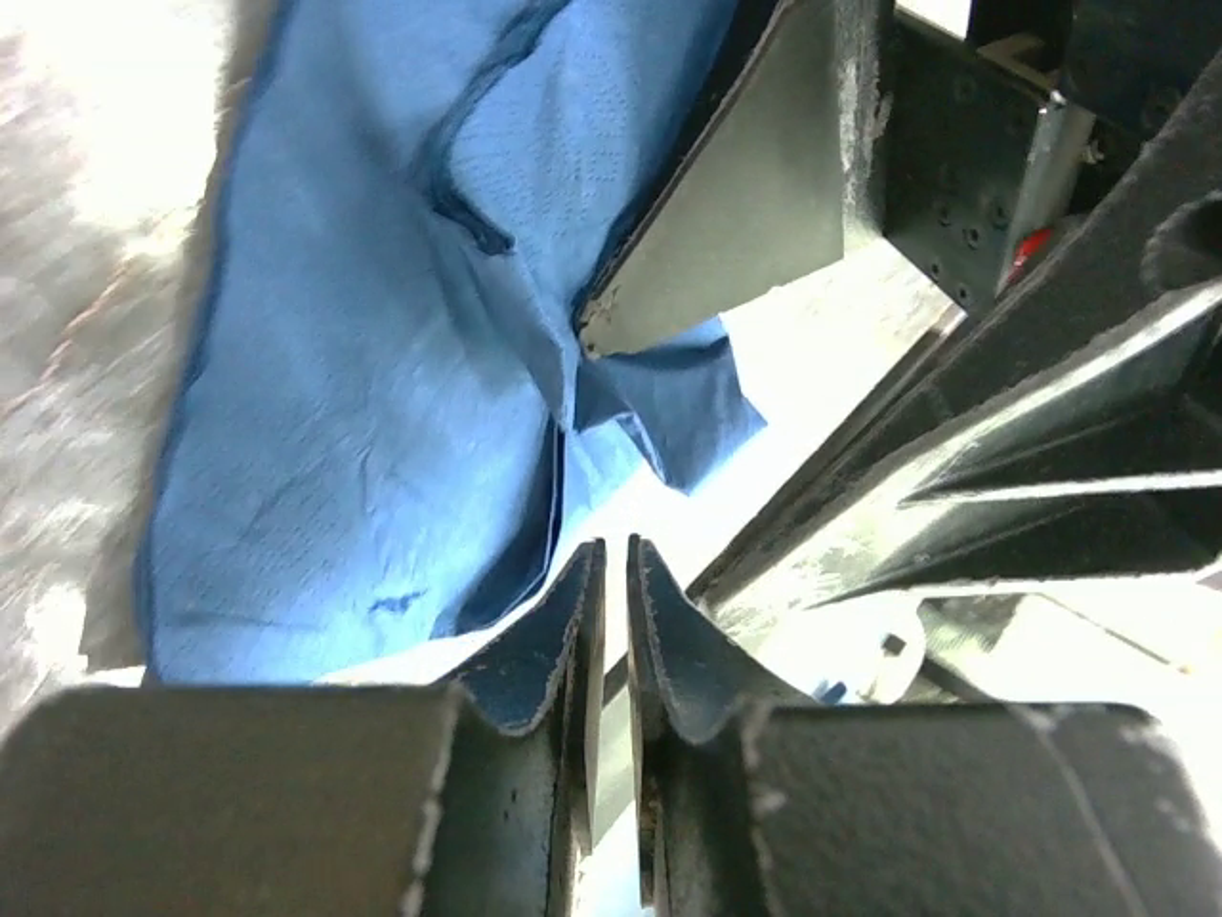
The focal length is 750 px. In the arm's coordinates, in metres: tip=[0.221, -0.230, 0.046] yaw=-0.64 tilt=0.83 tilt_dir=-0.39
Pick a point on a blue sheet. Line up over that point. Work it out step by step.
Blue sheet: at (396, 430)
Where the gripper would land: (487, 466)
Error right in the picture: about -0.019 m
Error up in the picture: about 0.022 m
Picture right, in the arm's axes = (cos(yaw), sin(yaw)) = (cos(-0.64), sin(-0.64)) = (0.802, -0.597)
Picture up, in the arm's axes = (-sin(yaw), cos(yaw)) = (0.597, 0.802)
Move = error right * picture right + error up * picture up = -0.019 * (0.802, -0.597) + 0.022 * (0.597, 0.802) = (-0.002, 0.029) m
Goal = tip + move = (0.221, -0.230) + (-0.002, 0.029) = (0.219, -0.201) m
Length of the move = sqrt((-0.002)^2 + 0.029^2) = 0.029 m
Lined up before moving (within 0.02 m)? 0.029 >= 0.02, so no
